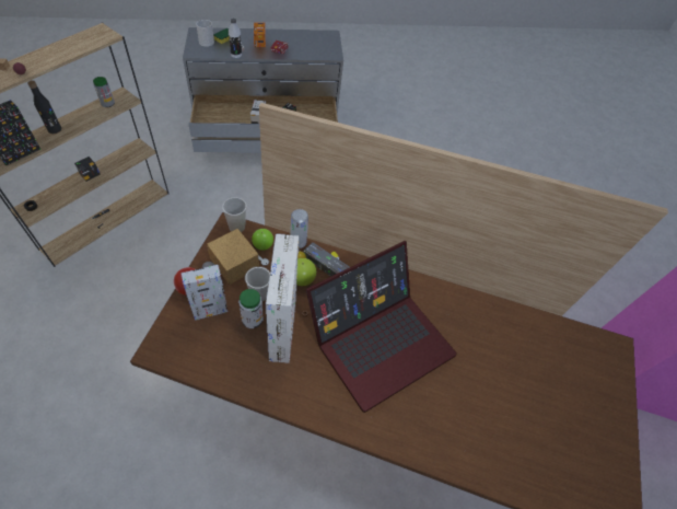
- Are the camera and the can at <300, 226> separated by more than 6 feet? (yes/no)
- No.
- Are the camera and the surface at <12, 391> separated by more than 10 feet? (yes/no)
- No.
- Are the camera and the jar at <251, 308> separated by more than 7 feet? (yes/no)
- No.
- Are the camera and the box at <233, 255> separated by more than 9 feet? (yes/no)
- No.
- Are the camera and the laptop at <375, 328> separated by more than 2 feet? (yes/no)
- Yes.
